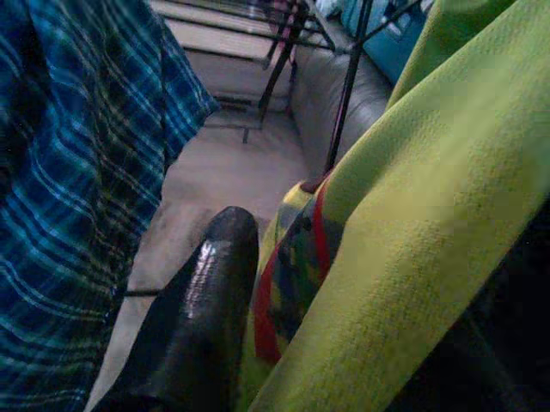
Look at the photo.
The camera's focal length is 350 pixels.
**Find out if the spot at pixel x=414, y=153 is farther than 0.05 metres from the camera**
yes

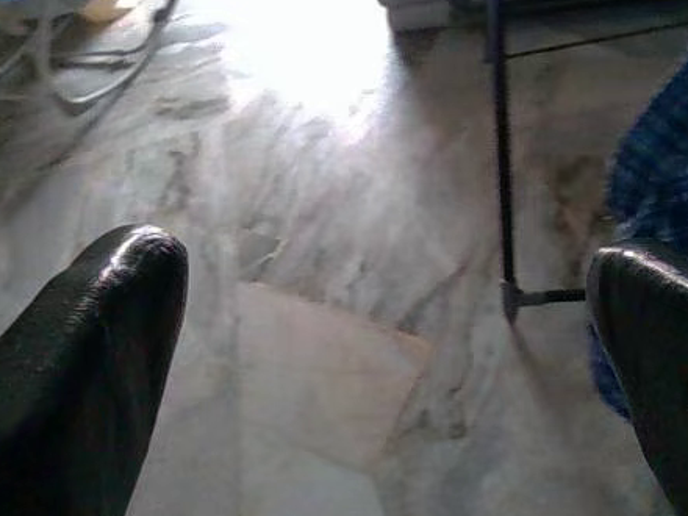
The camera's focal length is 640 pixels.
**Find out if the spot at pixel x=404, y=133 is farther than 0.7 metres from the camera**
yes

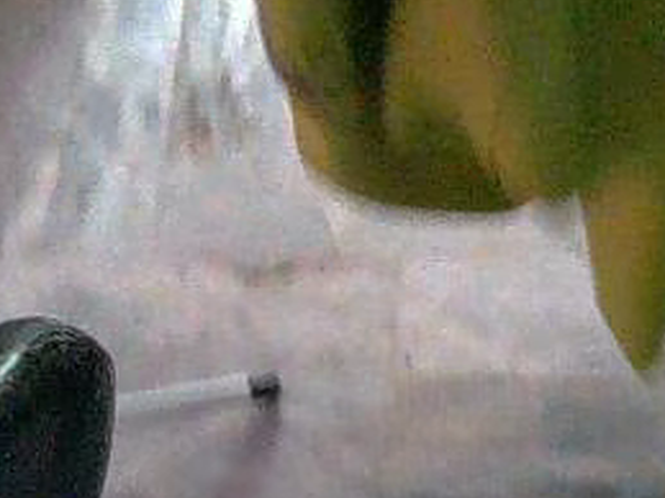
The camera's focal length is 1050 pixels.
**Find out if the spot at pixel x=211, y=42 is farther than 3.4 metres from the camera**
no

